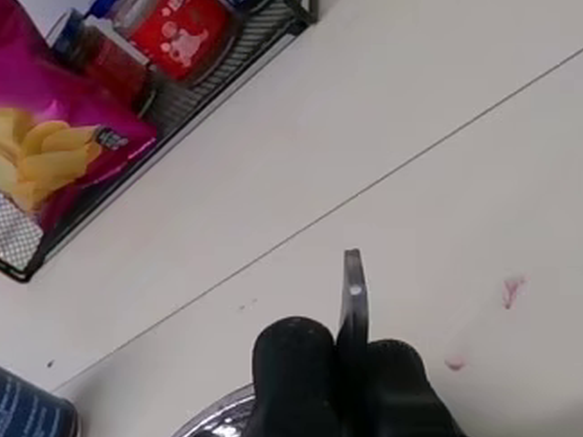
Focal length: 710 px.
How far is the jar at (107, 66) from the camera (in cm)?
49.7
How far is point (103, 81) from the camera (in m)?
0.52
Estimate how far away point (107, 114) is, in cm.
46.6
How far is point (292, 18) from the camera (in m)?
0.39
